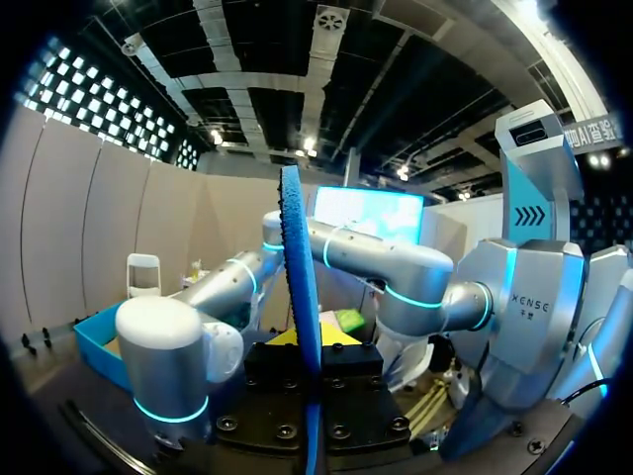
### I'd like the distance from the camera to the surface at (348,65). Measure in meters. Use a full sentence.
The surface at (348,65) sits 4.195 meters from the camera.

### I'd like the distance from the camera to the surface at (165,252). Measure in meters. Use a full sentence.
The surface at (165,252) sits 2.173 meters from the camera.

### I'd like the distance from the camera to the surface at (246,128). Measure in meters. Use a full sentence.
The surface at (246,128) sits 7.708 meters from the camera.

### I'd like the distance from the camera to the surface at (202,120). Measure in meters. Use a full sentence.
The surface at (202,120) sits 7.077 meters from the camera.

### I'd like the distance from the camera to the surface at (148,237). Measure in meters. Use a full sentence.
The surface at (148,237) sits 1.931 meters from the camera.

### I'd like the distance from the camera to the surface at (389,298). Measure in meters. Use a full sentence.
The surface at (389,298) sits 0.368 meters from the camera.

